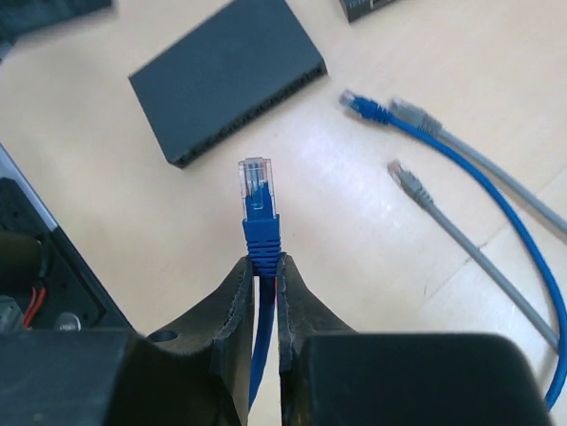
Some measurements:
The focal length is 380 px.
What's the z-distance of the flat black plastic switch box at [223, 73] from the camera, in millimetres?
323
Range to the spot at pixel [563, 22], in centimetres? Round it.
28
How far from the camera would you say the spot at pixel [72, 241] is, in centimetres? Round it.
37
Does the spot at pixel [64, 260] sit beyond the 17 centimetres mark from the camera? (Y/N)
Y
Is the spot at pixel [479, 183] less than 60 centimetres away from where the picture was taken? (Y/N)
Y
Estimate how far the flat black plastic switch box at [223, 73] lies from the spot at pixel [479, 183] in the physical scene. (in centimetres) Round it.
22
